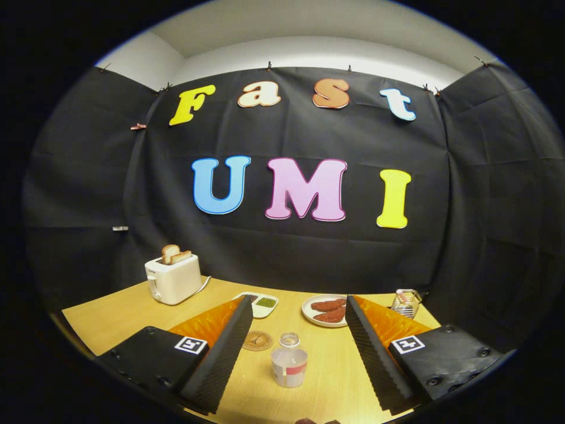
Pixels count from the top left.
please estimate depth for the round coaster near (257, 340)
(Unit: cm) 36.9 cm
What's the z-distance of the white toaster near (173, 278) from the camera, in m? 0.527 m
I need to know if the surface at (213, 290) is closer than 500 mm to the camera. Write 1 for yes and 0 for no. 0
